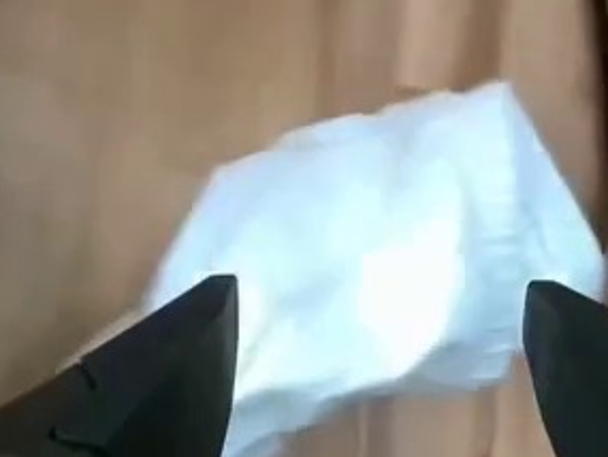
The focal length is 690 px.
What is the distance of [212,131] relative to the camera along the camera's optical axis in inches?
10.44

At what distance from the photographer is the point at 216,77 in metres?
0.27

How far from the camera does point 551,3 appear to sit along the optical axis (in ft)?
0.94

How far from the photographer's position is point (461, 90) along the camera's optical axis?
0.914ft

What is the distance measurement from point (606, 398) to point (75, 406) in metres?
0.06

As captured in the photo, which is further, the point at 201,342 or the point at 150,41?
the point at 150,41

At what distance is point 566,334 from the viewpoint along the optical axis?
90mm

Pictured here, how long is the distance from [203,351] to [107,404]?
0.02m

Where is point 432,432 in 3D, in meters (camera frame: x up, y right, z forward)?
(-0.078, 0.050, 0.268)

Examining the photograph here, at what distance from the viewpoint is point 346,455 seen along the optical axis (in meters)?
0.26

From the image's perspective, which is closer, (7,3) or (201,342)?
(201,342)

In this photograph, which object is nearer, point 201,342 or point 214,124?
point 201,342

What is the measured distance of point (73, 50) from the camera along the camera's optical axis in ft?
0.86

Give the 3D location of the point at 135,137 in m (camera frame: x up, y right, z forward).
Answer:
(0.034, -0.063, 0.262)

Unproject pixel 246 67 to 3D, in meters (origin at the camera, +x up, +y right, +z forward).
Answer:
(0.063, -0.022, 0.269)

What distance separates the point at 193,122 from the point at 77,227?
0.06 m

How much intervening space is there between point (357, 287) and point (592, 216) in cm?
13.8

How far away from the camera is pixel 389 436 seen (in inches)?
10.46

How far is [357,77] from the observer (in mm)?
274

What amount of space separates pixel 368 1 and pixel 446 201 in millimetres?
116

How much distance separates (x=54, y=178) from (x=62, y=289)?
0.134 ft
